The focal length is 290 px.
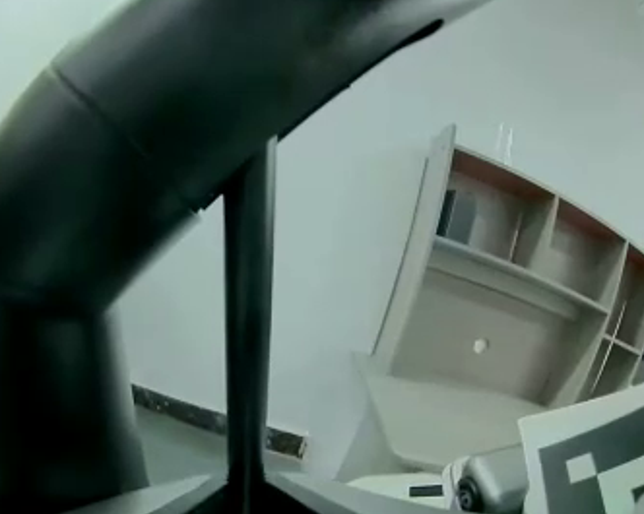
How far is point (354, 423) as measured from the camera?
0.836m

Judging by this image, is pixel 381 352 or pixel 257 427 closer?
pixel 257 427

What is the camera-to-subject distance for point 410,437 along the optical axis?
42.1cm

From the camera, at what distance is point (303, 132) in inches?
32.42

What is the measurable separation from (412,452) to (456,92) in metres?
0.924

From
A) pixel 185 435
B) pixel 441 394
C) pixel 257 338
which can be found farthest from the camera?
pixel 185 435

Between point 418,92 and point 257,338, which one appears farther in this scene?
point 418,92

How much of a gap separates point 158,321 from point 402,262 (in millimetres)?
755

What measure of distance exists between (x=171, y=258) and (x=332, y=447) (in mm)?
799

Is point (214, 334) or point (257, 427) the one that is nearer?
point (257, 427)

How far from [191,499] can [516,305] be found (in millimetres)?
1001

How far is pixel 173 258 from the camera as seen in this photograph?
81.7 cm

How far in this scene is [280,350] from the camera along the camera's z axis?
827 mm

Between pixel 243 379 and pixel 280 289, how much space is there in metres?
0.754

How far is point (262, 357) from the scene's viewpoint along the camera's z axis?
0.083m

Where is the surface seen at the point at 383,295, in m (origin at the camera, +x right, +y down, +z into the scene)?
(0.171, 0.104, 0.832)

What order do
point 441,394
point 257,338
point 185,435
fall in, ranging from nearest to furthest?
point 257,338 → point 441,394 → point 185,435

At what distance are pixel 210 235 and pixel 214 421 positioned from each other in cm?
61.5

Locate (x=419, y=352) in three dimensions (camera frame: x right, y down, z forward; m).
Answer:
(0.291, 0.261, 0.827)

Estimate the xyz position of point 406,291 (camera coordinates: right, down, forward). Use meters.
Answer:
(0.207, 0.080, 0.732)

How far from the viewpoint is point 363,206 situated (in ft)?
2.725

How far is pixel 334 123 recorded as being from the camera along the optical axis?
0.827m

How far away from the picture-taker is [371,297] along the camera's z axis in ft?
2.729
